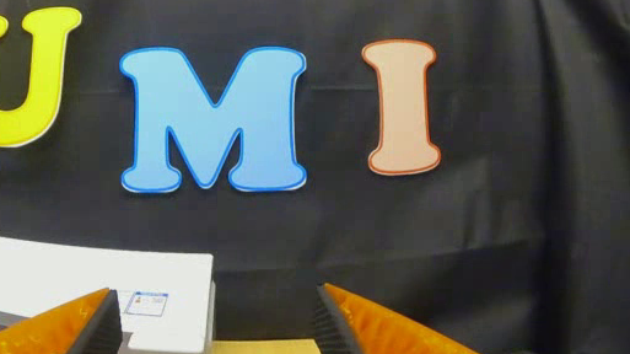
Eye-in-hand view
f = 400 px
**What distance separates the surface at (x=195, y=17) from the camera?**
~25.6 inches

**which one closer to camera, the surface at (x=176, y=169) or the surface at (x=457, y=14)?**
the surface at (x=176, y=169)

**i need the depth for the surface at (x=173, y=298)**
~18.0 inches

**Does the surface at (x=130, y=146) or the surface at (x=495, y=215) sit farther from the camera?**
the surface at (x=495, y=215)

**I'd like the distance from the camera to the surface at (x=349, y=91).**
~29.0 inches

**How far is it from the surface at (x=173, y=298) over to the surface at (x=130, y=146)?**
~13.4 inches

